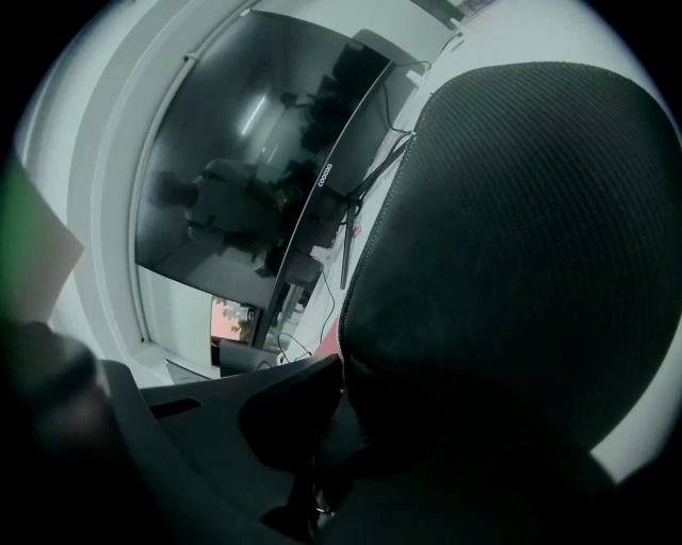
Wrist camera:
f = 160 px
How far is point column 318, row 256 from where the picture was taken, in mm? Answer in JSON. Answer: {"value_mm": 448}
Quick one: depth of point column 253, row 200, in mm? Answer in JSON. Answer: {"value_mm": 250}
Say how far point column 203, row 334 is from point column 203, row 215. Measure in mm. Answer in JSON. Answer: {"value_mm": 962}
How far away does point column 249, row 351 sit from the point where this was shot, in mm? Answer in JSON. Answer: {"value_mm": 546}
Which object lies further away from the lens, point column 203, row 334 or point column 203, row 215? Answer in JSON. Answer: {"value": "point column 203, row 334"}
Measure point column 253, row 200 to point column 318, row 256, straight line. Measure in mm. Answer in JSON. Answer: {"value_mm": 231}
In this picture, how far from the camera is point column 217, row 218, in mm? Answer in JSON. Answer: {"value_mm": 244}
